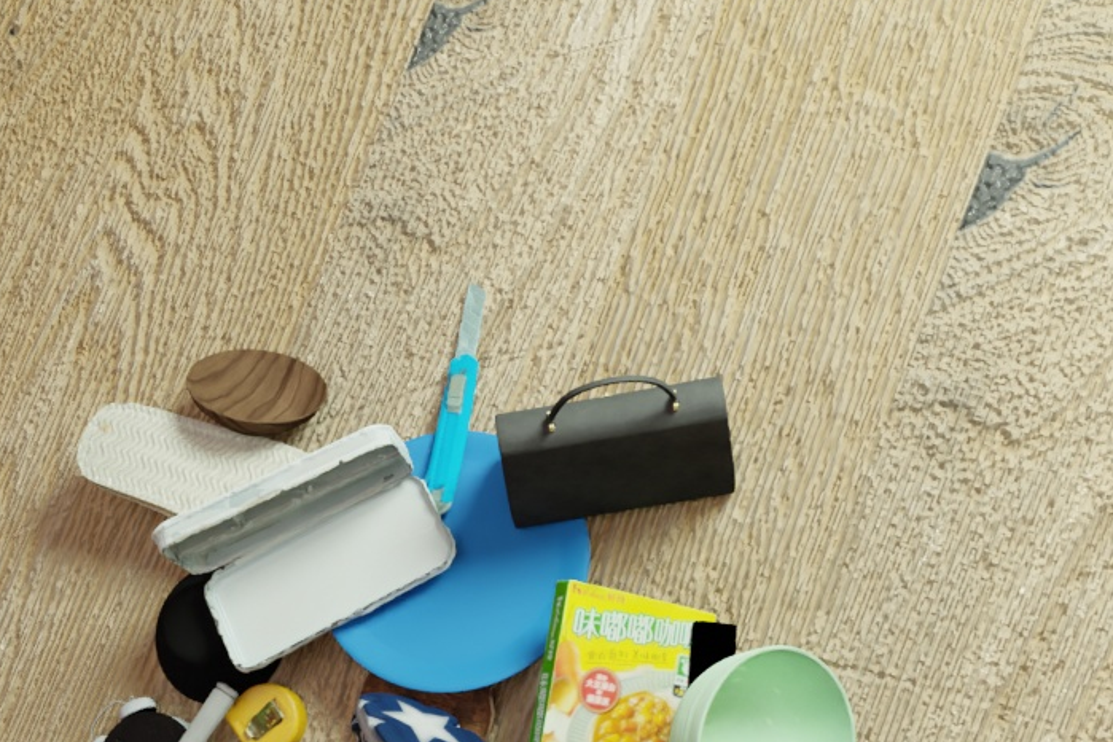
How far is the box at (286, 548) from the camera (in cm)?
113.9
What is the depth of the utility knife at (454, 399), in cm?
121.3
